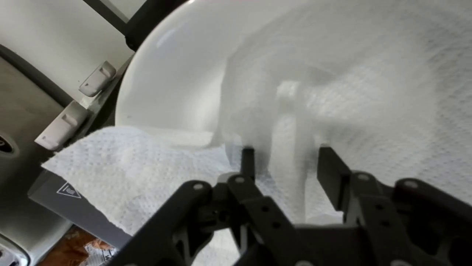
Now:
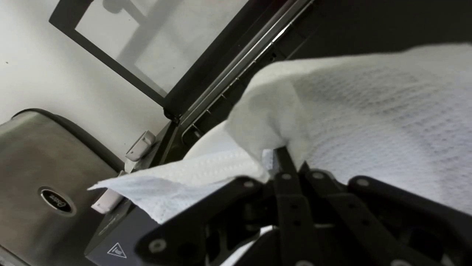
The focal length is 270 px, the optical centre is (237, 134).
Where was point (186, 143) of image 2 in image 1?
hidden
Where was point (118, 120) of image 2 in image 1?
[69, 50]
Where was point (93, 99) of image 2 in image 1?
[35, 22]
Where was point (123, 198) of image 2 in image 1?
[74, 135]
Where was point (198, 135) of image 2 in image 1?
hidden
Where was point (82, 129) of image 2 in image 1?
[24, 59]
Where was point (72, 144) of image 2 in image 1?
[10, 75]
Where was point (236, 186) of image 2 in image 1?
on the gripper
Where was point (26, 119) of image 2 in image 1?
out of view
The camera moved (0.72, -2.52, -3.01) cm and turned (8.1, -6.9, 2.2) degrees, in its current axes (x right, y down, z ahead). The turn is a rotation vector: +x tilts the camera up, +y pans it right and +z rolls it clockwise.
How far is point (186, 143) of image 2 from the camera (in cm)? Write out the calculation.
Match in image 1: hidden, so can't triangulate
Depth ~ 30.6 cm
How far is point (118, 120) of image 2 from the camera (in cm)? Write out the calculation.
Match in image 1: (69, 50)
Lens distortion: small
With the camera's turn undone = (69, 50) rotated by (-8.1, 6.9, -2.2) degrees = (113, 100)
Disparity in y = 100 - 120 = -20 px
Pixels from centre = 100 - 134 = -34 px
Depth = (focal length * move down - pixels from centre * move ahead) / disparity = (270 * (-2.52) - (-34) * (-3.01)) / (-20) = (-680.4 - 102.34) / (-20) = -782.74 / (-20) = 39.1 cm
